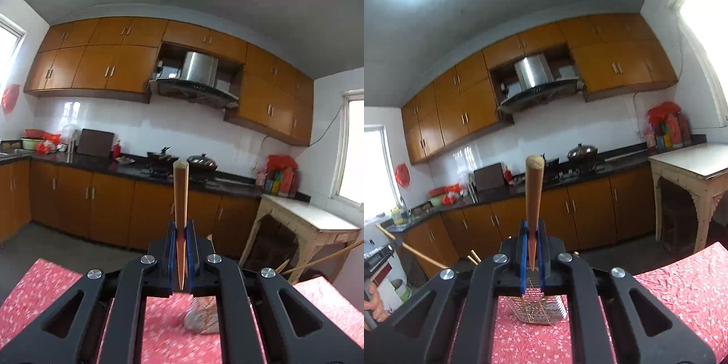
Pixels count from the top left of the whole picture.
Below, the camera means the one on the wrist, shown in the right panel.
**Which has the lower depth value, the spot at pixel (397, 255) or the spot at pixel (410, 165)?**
The spot at pixel (397, 255) is nearer.

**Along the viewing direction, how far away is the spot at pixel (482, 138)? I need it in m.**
Close to 2.11m.

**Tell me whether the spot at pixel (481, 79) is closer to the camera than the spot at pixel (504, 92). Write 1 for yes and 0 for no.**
1

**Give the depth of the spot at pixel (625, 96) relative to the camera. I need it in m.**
It's roughly 1.70m from the lens.

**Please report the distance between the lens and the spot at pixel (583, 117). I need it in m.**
Maybe 1.85m.

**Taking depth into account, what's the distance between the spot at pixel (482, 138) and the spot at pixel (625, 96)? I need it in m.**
approx 1.89m

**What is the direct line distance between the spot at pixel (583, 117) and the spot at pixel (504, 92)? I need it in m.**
I'd say 0.99m.

